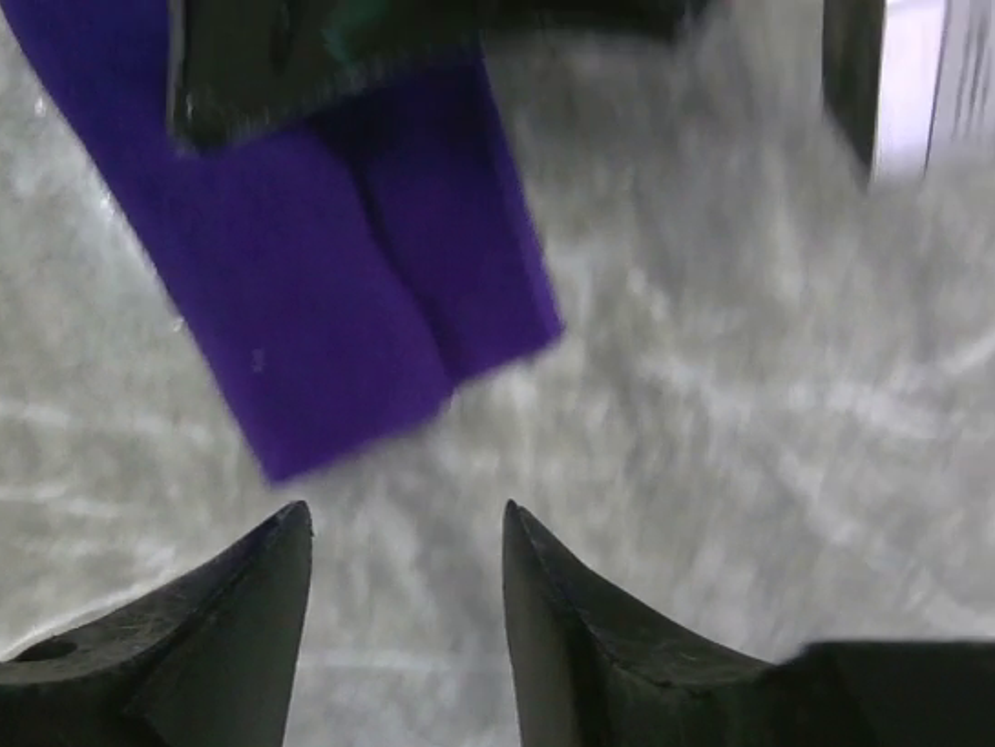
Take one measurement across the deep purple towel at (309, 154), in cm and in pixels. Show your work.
Real size ≈ 11.0 cm
Edges: (146, 248), (476, 59)
Size in pixels = sqrt((476 - 146)^2 + (248 - 59)^2) = 380 px
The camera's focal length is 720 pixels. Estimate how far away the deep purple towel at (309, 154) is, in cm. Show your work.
Distance from the camera = focal length * real size / size in pixels = 720 * 11.0 / 380 = 20.8 cm
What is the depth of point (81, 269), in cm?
22.1
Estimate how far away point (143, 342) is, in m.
0.226
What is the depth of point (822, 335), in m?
0.238
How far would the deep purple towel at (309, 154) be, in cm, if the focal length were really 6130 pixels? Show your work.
Distance from the camera = focal length * real size / size in pixels = 6130 * 11.0 / 380 = 177.4 cm
